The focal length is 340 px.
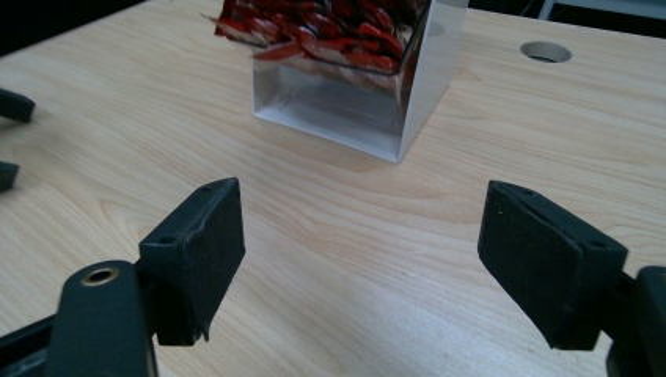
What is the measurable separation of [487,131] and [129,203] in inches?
10.85

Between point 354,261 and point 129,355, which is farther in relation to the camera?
point 354,261

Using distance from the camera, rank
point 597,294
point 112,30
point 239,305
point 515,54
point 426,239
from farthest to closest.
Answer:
point 112,30 > point 515,54 > point 426,239 > point 239,305 > point 597,294

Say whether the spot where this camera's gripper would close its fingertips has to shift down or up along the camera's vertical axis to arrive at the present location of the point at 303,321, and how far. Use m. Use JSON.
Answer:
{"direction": "down", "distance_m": 0.060}

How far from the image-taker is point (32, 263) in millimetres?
207

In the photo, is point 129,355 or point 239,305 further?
point 239,305

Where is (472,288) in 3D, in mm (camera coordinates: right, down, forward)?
(76, 54, 185)

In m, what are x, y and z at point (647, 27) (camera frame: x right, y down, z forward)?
(1.450, -0.743, 1.559)

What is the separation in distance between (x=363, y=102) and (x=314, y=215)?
12.9cm

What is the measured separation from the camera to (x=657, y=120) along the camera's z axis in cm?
27.6

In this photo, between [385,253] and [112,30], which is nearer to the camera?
[385,253]

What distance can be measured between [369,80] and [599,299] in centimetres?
16.8

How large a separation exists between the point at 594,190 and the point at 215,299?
25.3 cm

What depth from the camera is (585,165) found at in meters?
0.244

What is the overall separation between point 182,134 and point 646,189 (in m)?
0.346

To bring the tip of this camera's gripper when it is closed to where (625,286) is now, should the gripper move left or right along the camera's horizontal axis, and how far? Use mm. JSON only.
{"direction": "right", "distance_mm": 51}

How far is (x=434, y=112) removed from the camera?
29.4cm

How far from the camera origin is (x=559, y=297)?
0.240ft

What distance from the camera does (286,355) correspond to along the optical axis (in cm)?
16.5

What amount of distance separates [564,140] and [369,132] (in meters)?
0.151

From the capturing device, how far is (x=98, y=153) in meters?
0.276

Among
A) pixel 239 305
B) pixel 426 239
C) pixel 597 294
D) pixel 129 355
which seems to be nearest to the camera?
pixel 129 355

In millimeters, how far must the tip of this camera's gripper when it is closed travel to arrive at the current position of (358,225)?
105

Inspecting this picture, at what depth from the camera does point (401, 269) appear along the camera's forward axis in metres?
0.194

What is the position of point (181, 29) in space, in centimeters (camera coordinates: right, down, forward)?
(-19.3, -20.6, 43.5)

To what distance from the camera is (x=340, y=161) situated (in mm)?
257

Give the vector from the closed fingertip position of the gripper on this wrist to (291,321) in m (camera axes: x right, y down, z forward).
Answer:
(-0.030, 0.060, 0.064)
